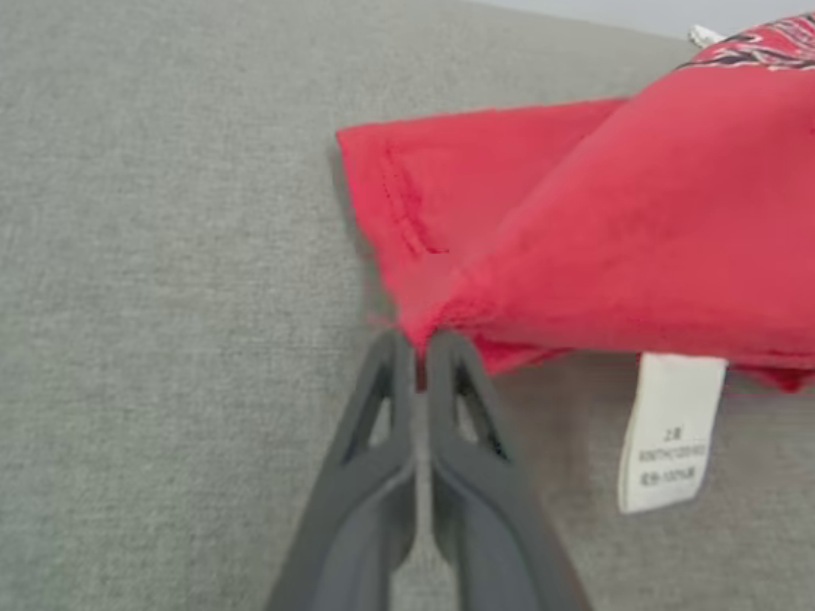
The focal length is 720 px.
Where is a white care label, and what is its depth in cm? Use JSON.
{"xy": [677, 384], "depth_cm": 15.2}
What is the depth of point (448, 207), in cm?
21.7
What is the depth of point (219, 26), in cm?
30.2
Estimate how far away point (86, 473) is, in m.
0.156
